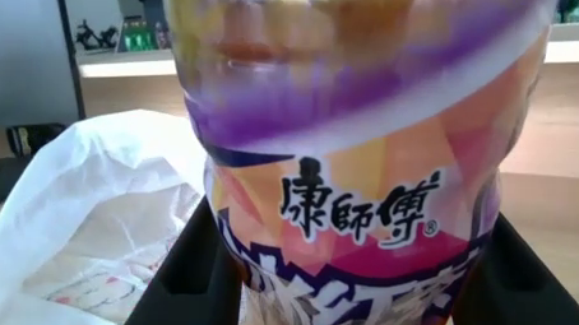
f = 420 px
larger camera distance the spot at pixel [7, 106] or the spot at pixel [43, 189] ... the spot at pixel [7, 106]
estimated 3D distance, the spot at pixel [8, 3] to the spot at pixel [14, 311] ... 50.8 centimeters
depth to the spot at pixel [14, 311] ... 39.6 centimeters
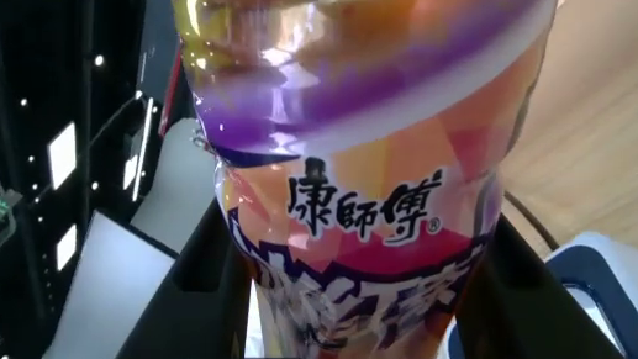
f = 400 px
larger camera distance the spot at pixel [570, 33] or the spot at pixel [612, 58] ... the spot at pixel [570, 33]
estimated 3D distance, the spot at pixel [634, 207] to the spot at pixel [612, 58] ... 12.6 centimeters
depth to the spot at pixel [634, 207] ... 22.8 centimeters
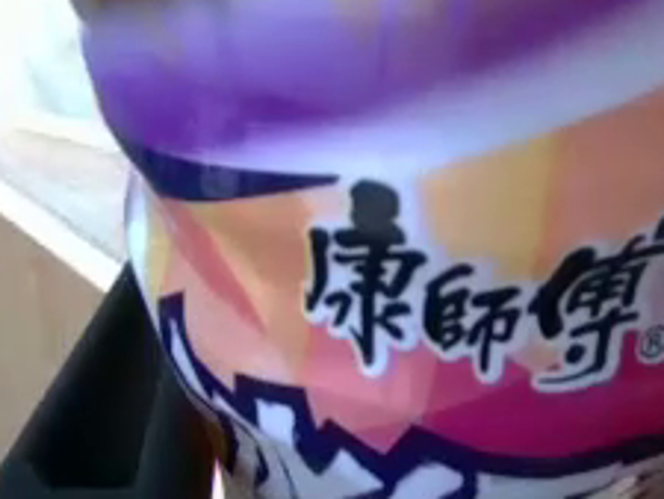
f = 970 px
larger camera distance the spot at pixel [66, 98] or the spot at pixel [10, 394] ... the spot at pixel [10, 394]
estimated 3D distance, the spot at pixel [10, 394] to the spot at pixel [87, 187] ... 103.0 centimeters
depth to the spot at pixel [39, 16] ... 57.1 centimeters
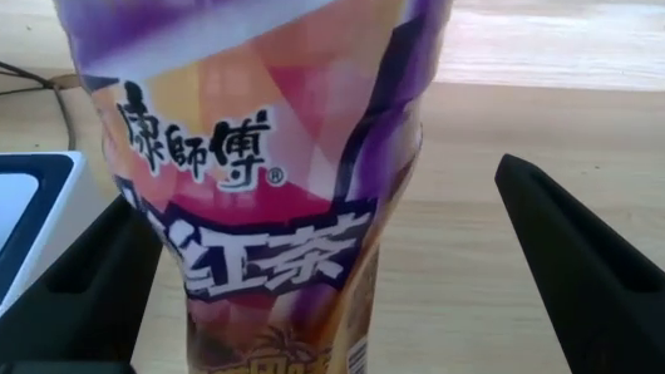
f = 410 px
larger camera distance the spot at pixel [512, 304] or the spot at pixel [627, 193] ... the spot at pixel [627, 193]
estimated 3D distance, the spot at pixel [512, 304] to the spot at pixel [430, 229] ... 6.4 centimeters
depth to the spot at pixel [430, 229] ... 26.1 centimeters
